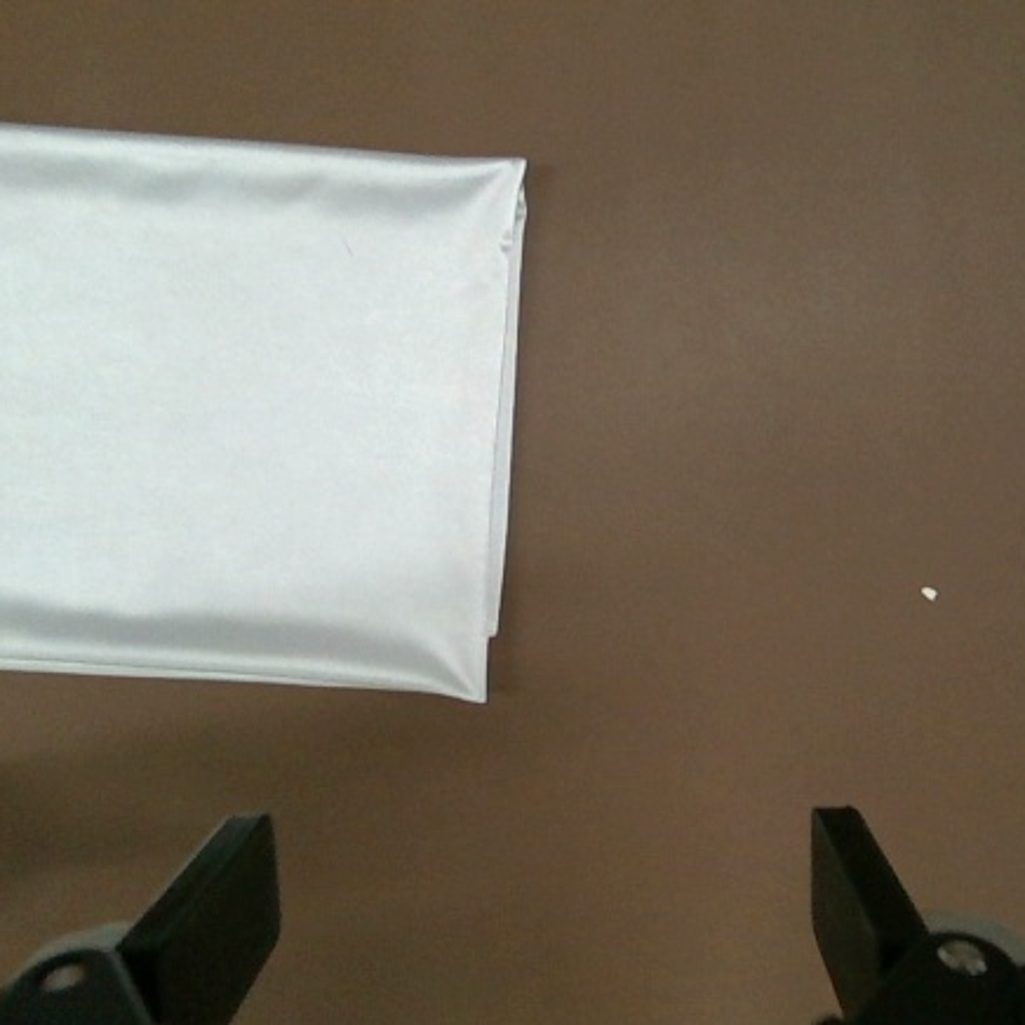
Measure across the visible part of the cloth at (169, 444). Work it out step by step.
True size ≈ 34.8 cm
Edges: (155, 677), (189, 139)
Apparent size = √((189 - 155)² + (677 - 139)²) = 539 px
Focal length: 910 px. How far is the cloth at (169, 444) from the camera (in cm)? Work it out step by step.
Depth = focal length · true size / apparent size = 910 · 34.8 / 539 = 58.8 cm
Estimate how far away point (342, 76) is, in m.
0.583
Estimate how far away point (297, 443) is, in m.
0.591
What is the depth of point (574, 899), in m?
0.618
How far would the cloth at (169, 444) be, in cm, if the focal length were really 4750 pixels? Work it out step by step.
Depth = focal length · true size / apparent size = 4750 · 34.8 / 539 = 306.7 cm
